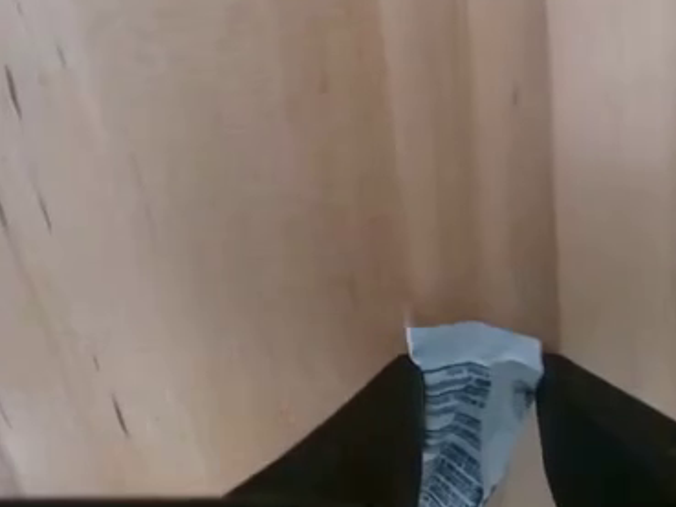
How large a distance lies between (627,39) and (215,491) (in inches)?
4.26

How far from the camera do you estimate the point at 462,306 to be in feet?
0.323

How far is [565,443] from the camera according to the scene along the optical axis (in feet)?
0.279

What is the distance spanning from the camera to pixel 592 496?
75mm

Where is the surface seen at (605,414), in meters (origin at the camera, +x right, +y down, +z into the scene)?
(0.036, 0.022, 0.074)

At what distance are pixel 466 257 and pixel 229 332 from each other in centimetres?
4.3

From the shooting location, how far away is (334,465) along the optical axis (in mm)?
65

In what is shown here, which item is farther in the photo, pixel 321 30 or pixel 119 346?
pixel 119 346

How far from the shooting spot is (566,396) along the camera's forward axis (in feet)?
0.275

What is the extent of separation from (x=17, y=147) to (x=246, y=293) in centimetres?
4.2

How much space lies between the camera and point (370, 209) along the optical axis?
0.096 m

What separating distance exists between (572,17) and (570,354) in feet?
0.177

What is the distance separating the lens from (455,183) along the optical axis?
9.2cm

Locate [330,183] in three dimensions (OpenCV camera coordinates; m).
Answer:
(-0.001, -0.011, 0.096)

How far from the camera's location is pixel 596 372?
0.320 feet

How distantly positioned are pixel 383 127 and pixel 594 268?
41 millimetres

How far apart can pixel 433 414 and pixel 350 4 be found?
0.065 meters

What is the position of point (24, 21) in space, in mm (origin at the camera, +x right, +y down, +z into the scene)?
(-46, -34, 97)

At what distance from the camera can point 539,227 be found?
0.092 metres
